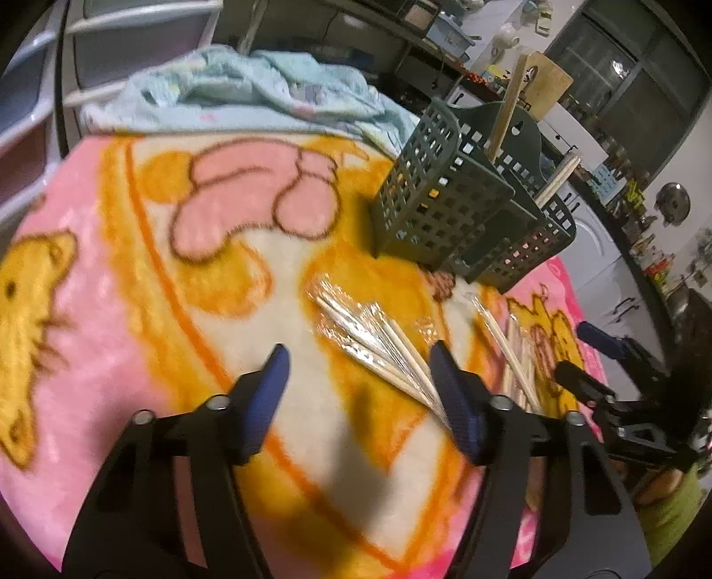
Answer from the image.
Tell me how far into the scene the point at (240, 107) sits, measured from the camera. In cm, please. Just the number. 26.1
Given the point at (430, 190) and the point at (358, 450), return the one farther from the camera. point at (430, 190)
What's the distance from my viewpoint to the point at (355, 376) (cm)? Just the number. 15.8
Please determine whether the point at (514, 124) is closer to the camera than the point at (120, 264). True or false? false
How far does the camera sit from the point at (150, 188) (cm)? Just the number. 15.9
